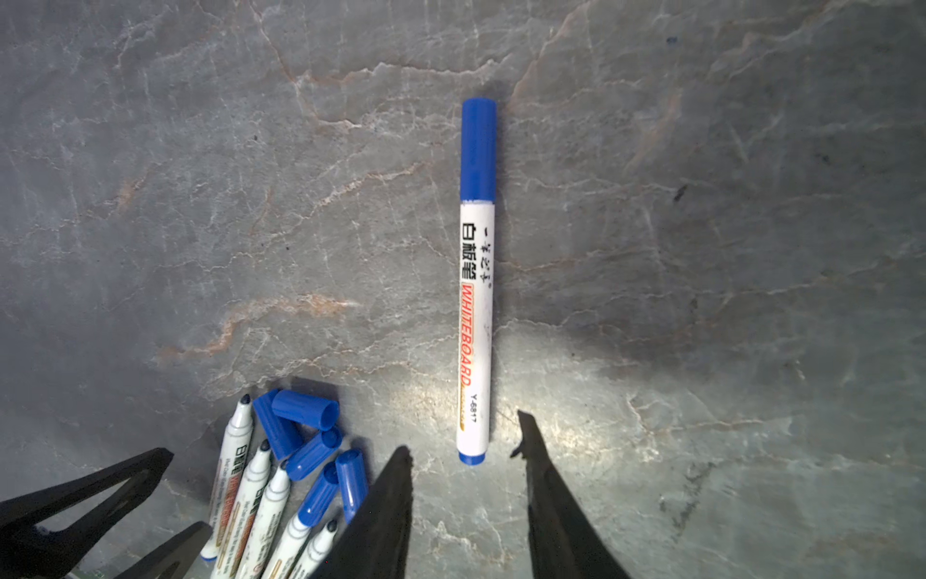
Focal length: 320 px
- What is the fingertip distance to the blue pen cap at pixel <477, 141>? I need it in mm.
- The gap is 100 mm.
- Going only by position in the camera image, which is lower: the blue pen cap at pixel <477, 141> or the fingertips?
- The fingertips are lower in the camera image.
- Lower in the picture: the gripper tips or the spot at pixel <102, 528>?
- In the picture, the spot at pixel <102, 528> appears lower than the gripper tips.
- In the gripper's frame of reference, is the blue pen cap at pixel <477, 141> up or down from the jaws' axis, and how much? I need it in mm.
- It's 76 mm up.
